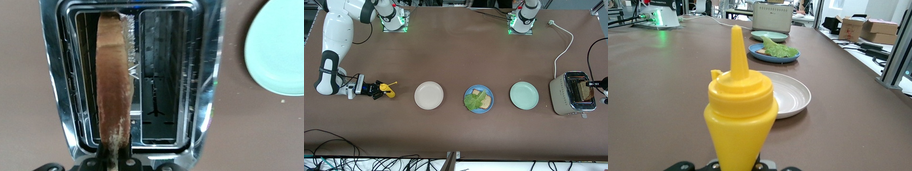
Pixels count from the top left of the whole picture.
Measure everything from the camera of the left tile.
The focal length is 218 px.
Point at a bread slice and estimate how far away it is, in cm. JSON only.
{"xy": [114, 89], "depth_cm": 13.3}
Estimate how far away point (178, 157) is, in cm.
23.2
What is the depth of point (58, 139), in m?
0.48
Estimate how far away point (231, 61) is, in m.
0.38
